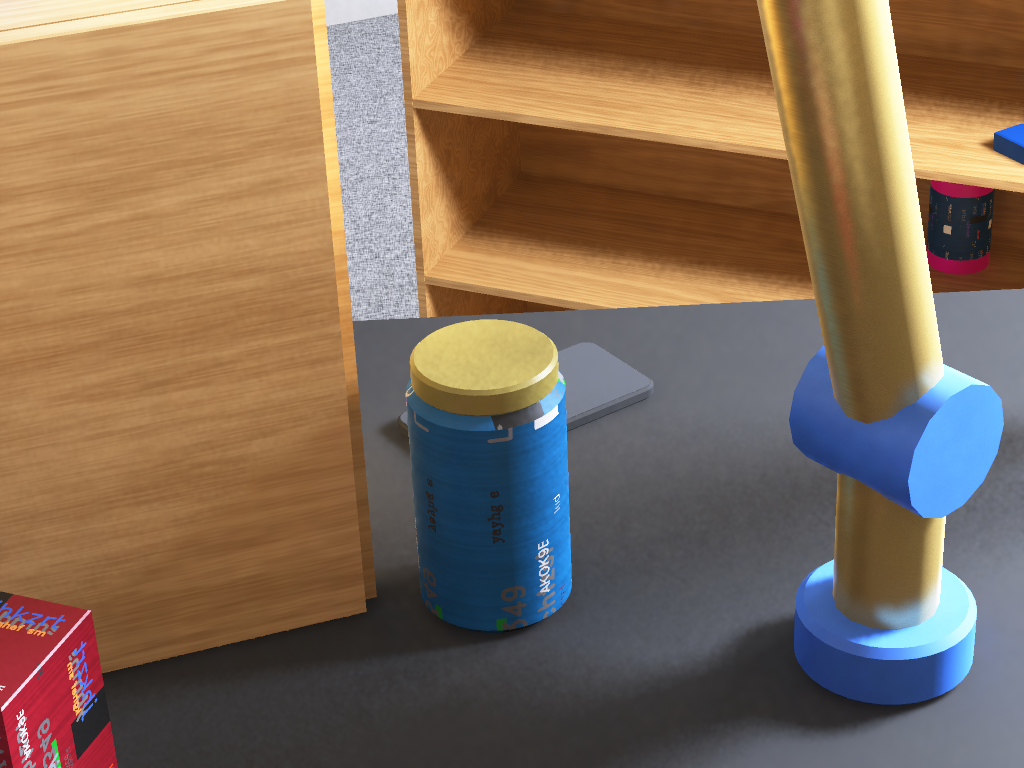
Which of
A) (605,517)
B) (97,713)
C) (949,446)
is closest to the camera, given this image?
(97,713)

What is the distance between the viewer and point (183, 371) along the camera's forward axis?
3.463 ft

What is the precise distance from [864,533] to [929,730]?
101mm

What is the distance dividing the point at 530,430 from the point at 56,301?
0.767 ft

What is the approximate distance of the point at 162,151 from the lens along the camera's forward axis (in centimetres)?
99.8

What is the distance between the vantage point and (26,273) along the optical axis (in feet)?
3.298

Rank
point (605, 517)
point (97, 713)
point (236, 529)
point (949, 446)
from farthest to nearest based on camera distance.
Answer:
point (605, 517)
point (236, 529)
point (949, 446)
point (97, 713)

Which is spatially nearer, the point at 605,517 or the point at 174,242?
the point at 174,242

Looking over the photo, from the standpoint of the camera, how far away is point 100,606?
1104 millimetres

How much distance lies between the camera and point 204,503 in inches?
43.10

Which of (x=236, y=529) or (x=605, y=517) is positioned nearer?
(x=236, y=529)

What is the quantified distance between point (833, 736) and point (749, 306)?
16.70 inches

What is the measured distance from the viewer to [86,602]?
110.0cm

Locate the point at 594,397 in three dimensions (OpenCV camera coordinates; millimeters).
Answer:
(49, 8, 1323)

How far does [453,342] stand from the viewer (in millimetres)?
1109

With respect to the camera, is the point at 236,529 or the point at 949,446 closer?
the point at 949,446

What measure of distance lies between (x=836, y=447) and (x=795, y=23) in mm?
234

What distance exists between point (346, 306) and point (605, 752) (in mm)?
248

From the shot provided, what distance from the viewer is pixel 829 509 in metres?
1.227

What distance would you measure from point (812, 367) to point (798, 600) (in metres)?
0.130

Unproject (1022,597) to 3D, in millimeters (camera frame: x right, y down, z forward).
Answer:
(263, 110, 1152)

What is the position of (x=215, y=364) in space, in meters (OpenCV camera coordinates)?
(-0.141, -0.009, 1.059)

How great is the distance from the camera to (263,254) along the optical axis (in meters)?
1.040
